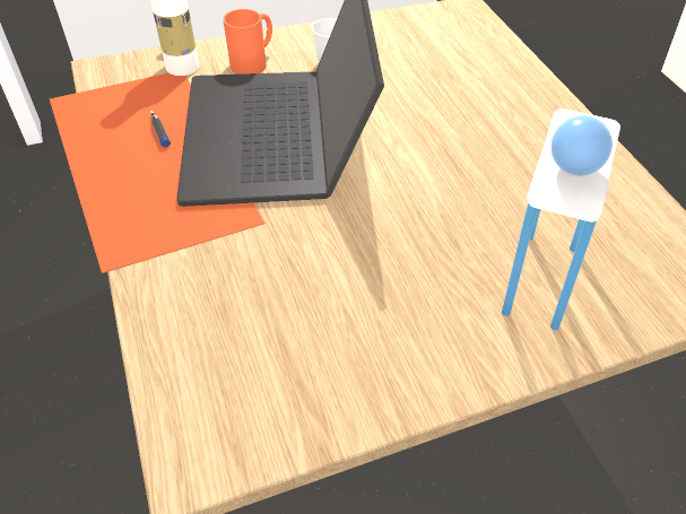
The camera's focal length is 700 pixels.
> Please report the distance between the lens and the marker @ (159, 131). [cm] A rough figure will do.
Roughly 117 centimetres.
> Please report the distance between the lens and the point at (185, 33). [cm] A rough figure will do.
Roughly 126 centimetres.
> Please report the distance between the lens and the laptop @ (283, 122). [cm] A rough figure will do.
Roughly 119 centimetres.
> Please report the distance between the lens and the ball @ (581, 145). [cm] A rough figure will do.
Roughly 74 centimetres.
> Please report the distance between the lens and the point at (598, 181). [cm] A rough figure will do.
Roughly 78 centimetres.
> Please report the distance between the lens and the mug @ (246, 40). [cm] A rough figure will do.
Roughly 126 centimetres.
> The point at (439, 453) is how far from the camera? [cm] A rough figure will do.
Approximately 170 centimetres.
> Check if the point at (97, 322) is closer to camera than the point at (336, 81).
No
